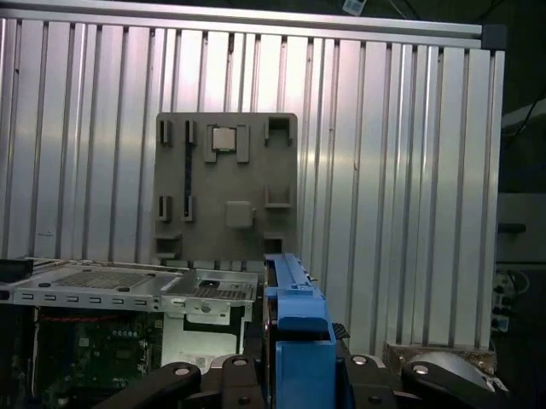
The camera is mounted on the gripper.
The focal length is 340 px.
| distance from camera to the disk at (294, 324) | 12.4 cm |
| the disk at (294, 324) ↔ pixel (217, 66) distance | 46.8 cm |
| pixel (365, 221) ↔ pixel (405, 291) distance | 12.2 cm |
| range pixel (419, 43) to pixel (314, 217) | 30.9 cm |
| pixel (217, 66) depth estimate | 50.5 cm |
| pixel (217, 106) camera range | 50.4 cm |
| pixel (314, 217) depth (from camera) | 50.6 cm |
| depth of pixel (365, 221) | 50.5 cm |
